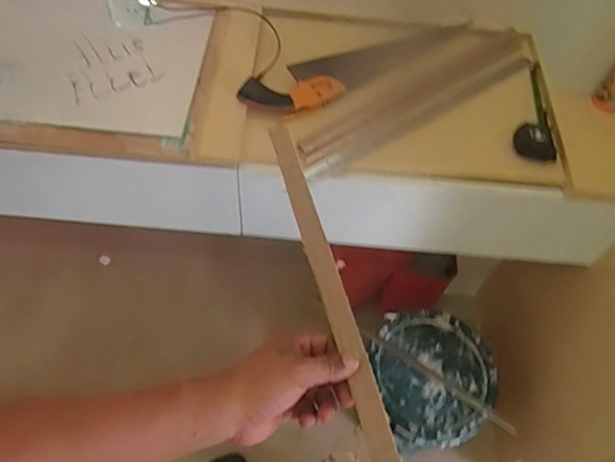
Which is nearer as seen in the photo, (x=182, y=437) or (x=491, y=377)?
(x=182, y=437)

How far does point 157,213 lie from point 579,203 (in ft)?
3.70

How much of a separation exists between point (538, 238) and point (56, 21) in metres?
1.04

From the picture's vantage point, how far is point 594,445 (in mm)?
997

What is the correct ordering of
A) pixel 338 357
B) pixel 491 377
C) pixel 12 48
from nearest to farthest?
pixel 338 357 → pixel 12 48 → pixel 491 377

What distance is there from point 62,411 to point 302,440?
1047 millimetres

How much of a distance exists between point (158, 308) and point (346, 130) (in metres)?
1.11

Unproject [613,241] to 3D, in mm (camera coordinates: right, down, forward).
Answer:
(586, 21, 992)

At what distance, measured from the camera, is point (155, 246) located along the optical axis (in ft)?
5.58

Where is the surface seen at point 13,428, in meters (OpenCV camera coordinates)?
(-0.207, 0.139, 0.366)

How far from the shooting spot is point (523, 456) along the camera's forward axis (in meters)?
1.19

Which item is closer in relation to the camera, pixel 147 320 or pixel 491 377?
pixel 491 377

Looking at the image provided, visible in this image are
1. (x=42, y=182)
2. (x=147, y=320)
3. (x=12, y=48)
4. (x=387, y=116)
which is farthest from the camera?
(x=147, y=320)

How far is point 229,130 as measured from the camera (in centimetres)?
89.0

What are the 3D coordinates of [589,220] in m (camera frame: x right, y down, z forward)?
(0.508, -0.018, 0.936)

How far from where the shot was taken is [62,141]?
0.82 meters

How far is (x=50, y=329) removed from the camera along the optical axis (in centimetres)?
166.9

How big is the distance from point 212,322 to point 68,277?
48.0 cm

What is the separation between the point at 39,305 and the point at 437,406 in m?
1.25

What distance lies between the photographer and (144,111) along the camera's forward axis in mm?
873

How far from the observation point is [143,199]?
152.1 centimetres

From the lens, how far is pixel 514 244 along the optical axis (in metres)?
1.00

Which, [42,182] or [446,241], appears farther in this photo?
[42,182]
